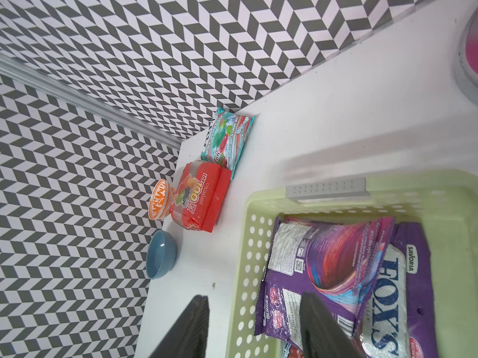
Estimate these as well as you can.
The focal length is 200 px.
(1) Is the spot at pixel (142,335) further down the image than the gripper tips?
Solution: yes
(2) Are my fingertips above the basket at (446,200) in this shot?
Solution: no
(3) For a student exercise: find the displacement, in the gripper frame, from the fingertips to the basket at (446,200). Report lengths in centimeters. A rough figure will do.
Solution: right 15 centimetres, up 1 centimetre, forward 7 centimetres
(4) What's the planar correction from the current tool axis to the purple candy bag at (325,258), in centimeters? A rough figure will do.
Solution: right 8 centimetres, down 6 centimetres
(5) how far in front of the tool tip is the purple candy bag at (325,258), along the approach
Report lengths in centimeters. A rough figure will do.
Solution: 9 centimetres
